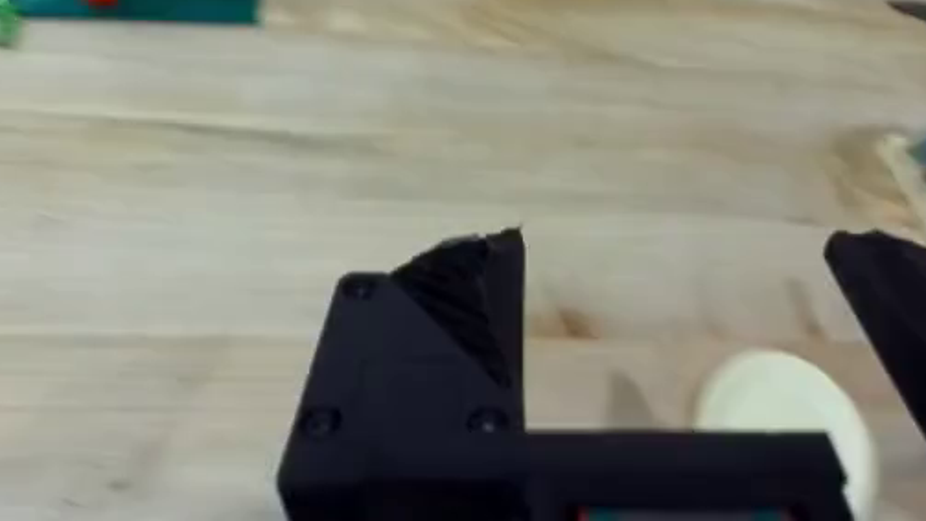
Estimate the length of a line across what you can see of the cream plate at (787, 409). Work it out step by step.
Real span ≈ 11.5 cm
Edge pixels: (713, 372), (877, 466)
Span in pixels = √((877 − 713)² + (466 − 372)²) = 189 px
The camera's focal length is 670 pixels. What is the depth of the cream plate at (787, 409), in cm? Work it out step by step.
Depth = focal length × real span / span in pixels = 670 × 11.5 / 189 = 40.8 cm
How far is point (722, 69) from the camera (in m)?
0.56
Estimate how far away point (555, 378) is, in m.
0.40
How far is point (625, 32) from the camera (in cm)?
55.3
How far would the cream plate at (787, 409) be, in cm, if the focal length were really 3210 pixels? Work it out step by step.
Depth = focal length × real span / span in pixels = 3210 × 11.5 / 189 = 195.3 cm
